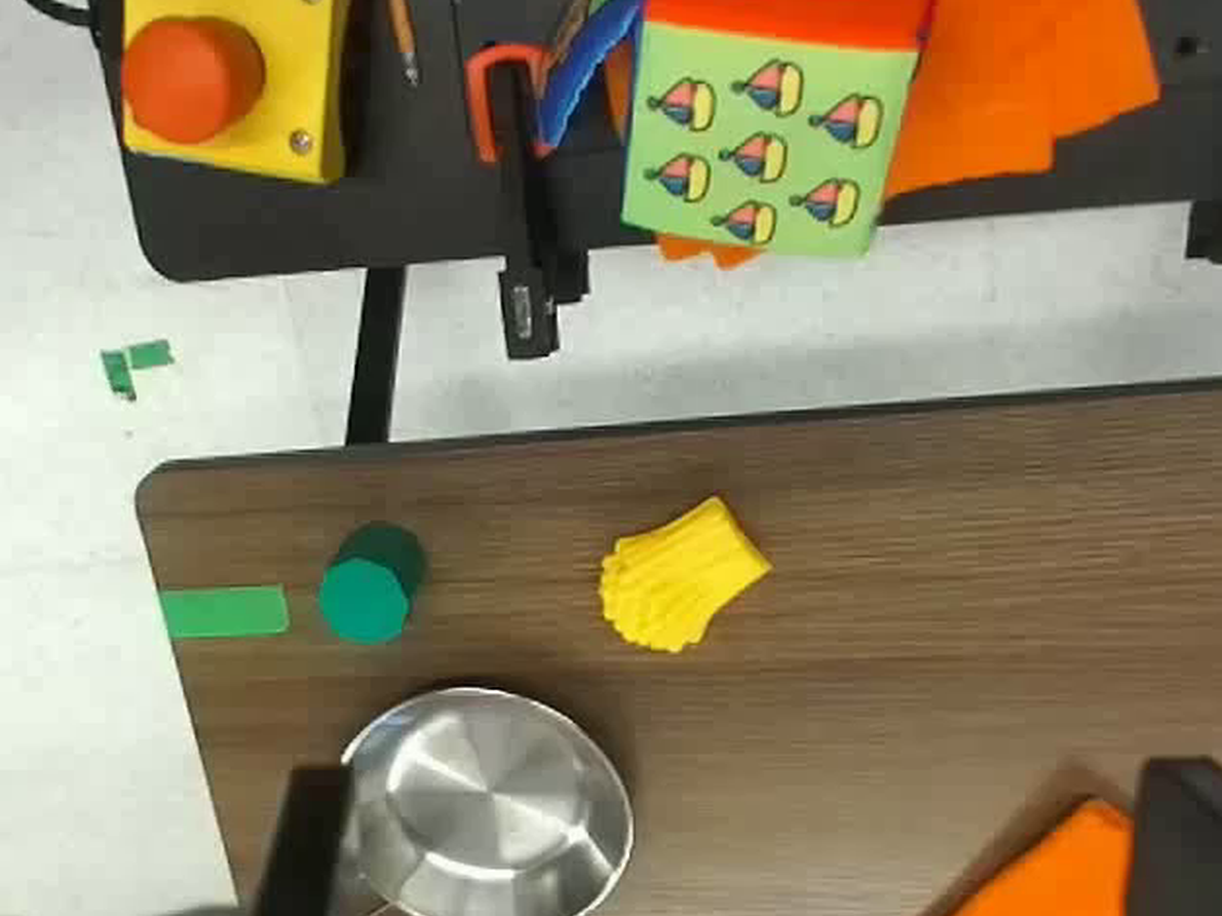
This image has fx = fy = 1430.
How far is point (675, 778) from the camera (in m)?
0.655
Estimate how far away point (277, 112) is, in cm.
47.6
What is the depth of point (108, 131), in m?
1.253
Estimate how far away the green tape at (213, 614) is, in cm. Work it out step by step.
Real span: about 5.9 cm
Opposite edges: (165, 615), (288, 609)
Span in pixels = sqrt((288 - 165)^2 + (615 - 609)^2) = 123 px
Distance = focal length * real span / span in pixels = 1430 * 5.9 / 123 = 68.6 cm
